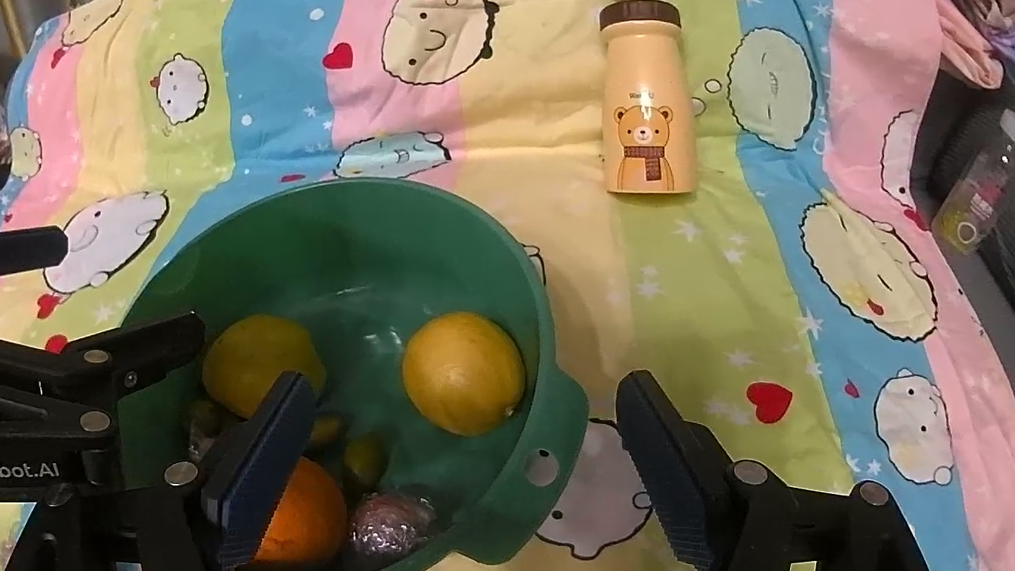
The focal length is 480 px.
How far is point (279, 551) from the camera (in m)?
0.138
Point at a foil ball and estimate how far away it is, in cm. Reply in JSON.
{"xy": [391, 525], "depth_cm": 16.5}
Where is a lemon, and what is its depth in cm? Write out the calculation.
Pixel: (464, 378)
Opposite edges: (419, 329), (507, 417)
Size in the image = √((507 - 419)² + (417 - 329)²) = 124 px
Physical size ≈ 5.5 cm
Distance from the camera = focal length × physical size / size in the image = 480 × 5.5 / 124 = 21.3 cm
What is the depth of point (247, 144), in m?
0.431
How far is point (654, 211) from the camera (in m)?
0.323
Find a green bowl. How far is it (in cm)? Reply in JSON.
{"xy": [361, 260], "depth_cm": 26.6}
